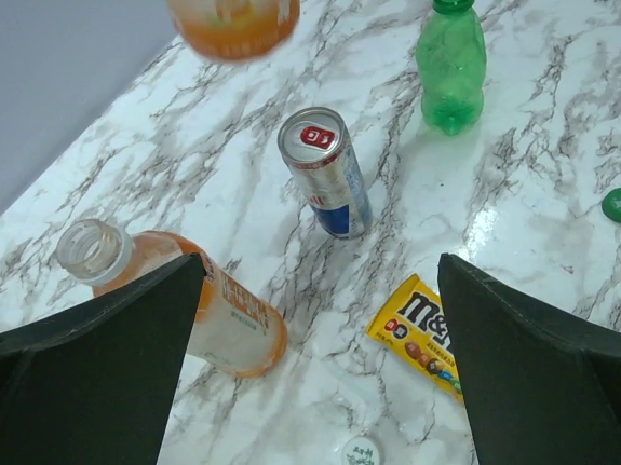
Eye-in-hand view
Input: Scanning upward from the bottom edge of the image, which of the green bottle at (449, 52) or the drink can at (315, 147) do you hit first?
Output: the drink can
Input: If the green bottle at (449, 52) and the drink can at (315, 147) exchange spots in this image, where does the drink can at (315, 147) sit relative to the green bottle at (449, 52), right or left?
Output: right
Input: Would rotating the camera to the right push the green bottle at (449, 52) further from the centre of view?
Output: no
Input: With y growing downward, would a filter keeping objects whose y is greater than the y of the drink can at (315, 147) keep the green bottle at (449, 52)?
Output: no
